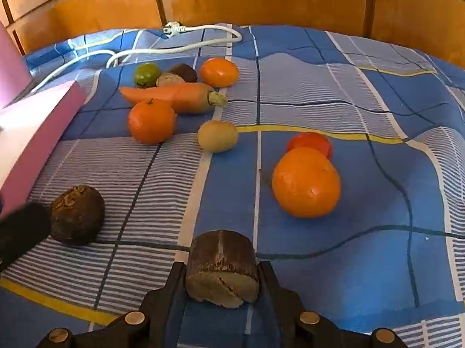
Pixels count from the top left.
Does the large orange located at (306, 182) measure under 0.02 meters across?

No.

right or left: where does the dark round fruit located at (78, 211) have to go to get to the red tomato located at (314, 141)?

Right.

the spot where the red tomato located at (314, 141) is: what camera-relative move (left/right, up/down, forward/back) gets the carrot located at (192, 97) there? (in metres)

Right by 0.086 meters; down by 0.050 meters; back by 0.050 meters.

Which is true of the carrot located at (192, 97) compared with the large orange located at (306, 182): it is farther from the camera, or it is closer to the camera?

Farther.

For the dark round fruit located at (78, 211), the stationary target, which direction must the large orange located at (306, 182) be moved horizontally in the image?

Left.

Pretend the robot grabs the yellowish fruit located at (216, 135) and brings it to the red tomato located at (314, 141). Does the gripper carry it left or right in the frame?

Right.

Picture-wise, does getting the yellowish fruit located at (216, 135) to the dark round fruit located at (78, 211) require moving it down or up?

Down.

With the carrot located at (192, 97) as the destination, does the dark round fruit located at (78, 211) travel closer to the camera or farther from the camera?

Farther.

